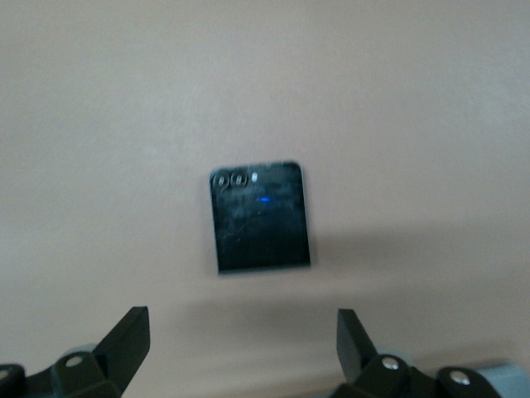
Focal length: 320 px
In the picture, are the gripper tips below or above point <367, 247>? below
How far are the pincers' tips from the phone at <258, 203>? 100 mm
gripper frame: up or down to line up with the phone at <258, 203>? up
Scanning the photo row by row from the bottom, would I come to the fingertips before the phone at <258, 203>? yes
